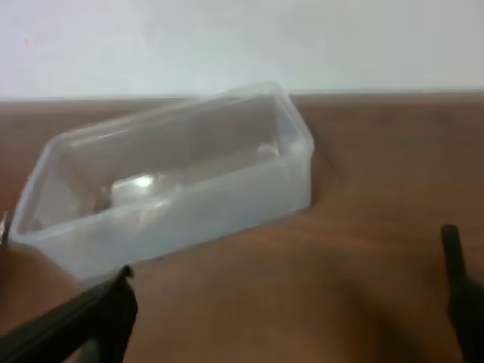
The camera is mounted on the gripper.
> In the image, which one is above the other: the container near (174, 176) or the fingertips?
the container near (174, 176)
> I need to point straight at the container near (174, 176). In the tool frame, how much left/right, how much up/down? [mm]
left by 176; down by 127
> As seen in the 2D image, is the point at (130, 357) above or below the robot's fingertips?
below
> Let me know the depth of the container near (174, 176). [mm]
495
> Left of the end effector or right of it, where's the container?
left
